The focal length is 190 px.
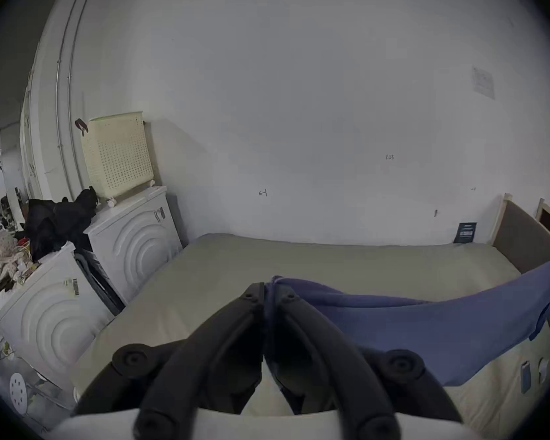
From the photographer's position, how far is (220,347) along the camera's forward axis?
58 millimetres

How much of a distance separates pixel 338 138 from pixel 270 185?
1.358 ft

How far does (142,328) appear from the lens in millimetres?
520

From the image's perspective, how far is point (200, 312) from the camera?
616 millimetres

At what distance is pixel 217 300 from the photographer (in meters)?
0.68

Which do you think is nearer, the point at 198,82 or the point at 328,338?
the point at 328,338

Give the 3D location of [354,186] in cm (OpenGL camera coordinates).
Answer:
(38.9, 16.1, -85.5)

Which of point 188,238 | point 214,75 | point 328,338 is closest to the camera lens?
point 328,338

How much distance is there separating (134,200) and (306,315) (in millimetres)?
1086

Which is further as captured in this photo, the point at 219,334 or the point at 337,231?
the point at 337,231

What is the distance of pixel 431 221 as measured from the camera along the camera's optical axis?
0.82 m

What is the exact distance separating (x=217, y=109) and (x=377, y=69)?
81.0 cm

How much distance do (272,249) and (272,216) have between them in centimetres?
18.2

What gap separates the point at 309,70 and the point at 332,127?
11.47 inches

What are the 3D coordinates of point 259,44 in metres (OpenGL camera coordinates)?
(-0.067, 0.828, -0.618)

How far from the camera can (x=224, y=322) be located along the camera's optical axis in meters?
0.07

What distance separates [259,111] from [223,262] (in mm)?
756

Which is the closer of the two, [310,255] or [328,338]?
[328,338]

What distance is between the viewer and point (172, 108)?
86.5cm

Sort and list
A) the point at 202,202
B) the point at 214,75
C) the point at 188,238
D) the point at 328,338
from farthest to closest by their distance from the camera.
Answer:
the point at 188,238
the point at 202,202
the point at 214,75
the point at 328,338

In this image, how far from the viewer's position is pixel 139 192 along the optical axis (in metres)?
0.93

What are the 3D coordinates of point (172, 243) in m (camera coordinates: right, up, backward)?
(-0.651, -0.159, -1.077)

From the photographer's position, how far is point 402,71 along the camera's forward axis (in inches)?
20.99
